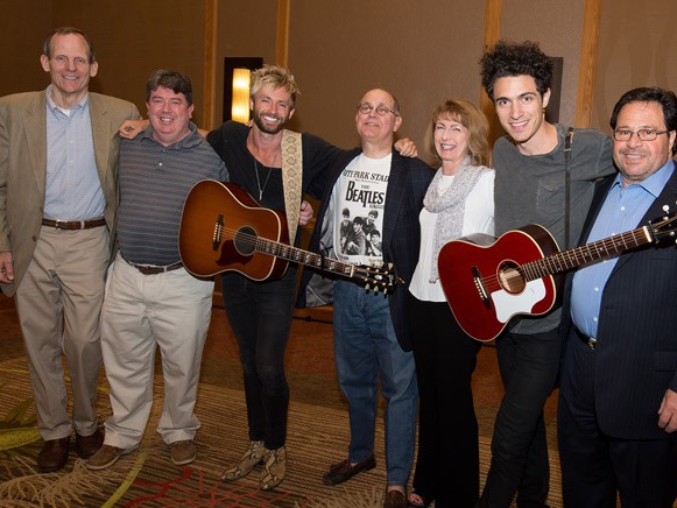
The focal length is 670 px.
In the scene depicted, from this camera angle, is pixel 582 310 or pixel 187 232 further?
pixel 187 232

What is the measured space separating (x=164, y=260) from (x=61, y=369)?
0.78 meters

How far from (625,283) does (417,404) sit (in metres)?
1.21

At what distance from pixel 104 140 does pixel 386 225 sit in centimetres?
139

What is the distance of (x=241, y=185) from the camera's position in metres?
3.09

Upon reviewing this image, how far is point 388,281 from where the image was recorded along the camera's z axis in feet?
8.74

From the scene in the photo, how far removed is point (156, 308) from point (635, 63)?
14.4 ft

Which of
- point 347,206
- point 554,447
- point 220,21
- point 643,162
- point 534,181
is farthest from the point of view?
point 220,21

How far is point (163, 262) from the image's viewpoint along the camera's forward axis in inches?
121

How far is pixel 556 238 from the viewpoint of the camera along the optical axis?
91.4 inches

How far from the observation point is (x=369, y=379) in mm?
2992

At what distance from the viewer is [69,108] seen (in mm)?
3121

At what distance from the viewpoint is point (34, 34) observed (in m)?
7.44

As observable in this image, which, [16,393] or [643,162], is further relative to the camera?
[16,393]

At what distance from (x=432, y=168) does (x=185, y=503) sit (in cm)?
177

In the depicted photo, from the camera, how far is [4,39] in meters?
7.10

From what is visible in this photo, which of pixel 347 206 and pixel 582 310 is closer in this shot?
pixel 582 310

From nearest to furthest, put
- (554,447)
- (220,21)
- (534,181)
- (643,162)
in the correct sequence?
(643,162)
(534,181)
(554,447)
(220,21)

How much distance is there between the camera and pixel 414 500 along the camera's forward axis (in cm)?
287

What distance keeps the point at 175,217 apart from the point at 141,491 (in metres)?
1.21

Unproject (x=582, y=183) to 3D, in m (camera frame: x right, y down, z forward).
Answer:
(0.84, -0.24, 2.32)

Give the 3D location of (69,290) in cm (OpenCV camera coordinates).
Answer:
(-124, 17, 314)

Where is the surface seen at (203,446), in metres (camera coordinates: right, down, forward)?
(-0.69, 0.99, 3.48)
